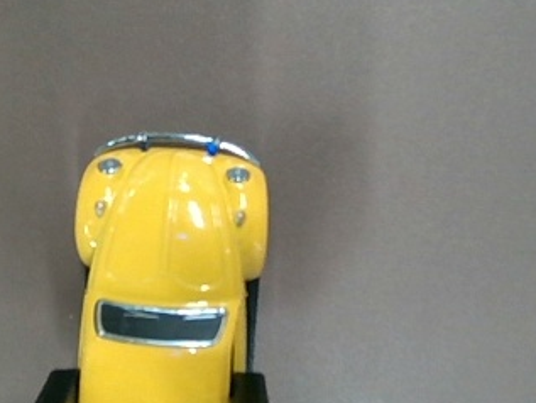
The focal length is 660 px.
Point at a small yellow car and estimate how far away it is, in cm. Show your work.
Position in the image: (171, 207)
Endpoints: (79, 345), (248, 346)
Apparent span = sqrt((248 - 79)**2 + (346 - 345)**2) = 169 px
Physical span ~ 3.9 cm
Depth = focal length * physical span / apparent span = 660 * 3.9 / 169 = 15.2 cm
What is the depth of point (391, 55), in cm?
16.8
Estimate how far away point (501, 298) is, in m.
0.174
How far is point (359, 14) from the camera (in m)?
0.167
